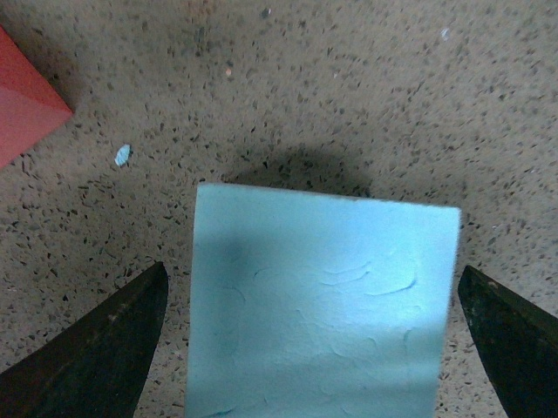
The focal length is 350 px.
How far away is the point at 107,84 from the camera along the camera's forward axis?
0.410 feet

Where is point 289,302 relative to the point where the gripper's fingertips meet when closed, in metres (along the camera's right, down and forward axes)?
(-0.008, 0.001, -0.026)

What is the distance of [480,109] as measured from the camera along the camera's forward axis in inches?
5.55

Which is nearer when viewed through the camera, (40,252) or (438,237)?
(438,237)

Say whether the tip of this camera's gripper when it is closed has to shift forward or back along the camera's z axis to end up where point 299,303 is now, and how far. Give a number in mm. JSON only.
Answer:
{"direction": "back", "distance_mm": 26}

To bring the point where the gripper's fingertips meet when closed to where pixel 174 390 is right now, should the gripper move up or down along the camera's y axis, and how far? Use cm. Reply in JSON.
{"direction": "down", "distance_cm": 5.0}

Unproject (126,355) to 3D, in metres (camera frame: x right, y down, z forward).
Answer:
(-0.034, 0.032, 0.078)

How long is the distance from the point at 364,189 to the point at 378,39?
0.059 m

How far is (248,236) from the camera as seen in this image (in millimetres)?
75

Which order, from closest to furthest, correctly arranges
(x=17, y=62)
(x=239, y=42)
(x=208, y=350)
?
(x=208, y=350)
(x=17, y=62)
(x=239, y=42)

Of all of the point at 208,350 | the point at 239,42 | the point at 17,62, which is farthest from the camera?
the point at 239,42

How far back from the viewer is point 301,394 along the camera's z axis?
0.077 metres

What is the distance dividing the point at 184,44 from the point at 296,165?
0.061m

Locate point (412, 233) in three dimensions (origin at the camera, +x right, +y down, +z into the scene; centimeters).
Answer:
(3.0, 0.4, 7.8)

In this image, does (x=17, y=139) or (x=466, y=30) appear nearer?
(x=17, y=139)

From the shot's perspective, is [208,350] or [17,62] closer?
[208,350]

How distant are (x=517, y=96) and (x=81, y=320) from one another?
0.172 metres

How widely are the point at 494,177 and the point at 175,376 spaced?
152 millimetres

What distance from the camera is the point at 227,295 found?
75mm

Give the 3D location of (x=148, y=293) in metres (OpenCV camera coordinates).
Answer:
(-0.032, 0.020, 0.086)

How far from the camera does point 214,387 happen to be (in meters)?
0.076

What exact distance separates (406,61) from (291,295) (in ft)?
0.360

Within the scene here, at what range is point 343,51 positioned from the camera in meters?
0.134

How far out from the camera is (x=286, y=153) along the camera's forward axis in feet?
0.438

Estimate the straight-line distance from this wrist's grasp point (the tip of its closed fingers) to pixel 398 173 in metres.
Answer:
0.063

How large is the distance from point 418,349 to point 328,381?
22mm

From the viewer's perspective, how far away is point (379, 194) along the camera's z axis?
0.139m
